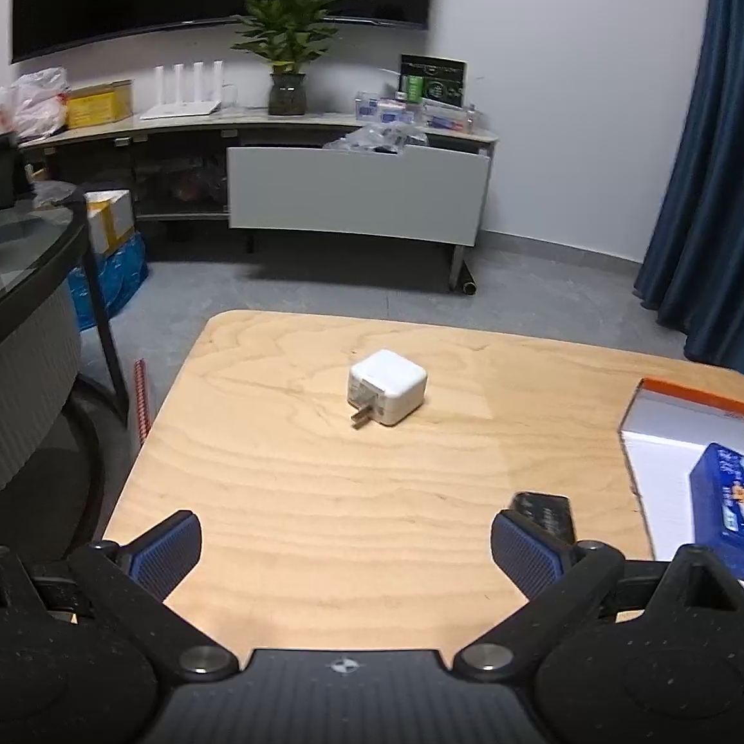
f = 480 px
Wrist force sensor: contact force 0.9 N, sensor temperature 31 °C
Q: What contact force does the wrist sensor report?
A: The wrist sensor reports a contact force of 0.9 N.
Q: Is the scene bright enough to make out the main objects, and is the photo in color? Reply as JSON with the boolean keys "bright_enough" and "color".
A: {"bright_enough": true, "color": true}
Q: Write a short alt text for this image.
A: Gripper's view of a white charger on a wooden table in a living room.
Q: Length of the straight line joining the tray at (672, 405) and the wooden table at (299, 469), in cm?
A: around 26.4 centimeters
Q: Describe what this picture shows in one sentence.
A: A black gripper with two open fingers faces a light wooden table holding a white plug adapter, with a cabinet, a plant and a dark blue curtain in the room behind.
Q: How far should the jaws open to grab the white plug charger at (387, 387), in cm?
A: around 5.0 centimeters
